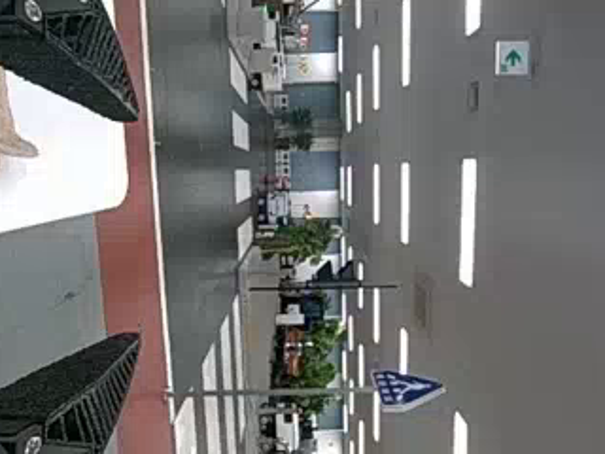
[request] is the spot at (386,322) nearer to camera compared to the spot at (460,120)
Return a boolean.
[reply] False
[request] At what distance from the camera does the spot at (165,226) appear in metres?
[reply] 3.23 metres.
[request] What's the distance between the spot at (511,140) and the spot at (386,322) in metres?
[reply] 5.55 metres.
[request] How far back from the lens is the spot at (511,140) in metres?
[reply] 3.21 metres.
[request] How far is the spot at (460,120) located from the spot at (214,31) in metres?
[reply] 3.35 metres.
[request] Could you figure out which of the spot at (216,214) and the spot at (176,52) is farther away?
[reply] The spot at (216,214).
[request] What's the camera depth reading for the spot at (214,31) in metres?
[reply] 5.36 metres.
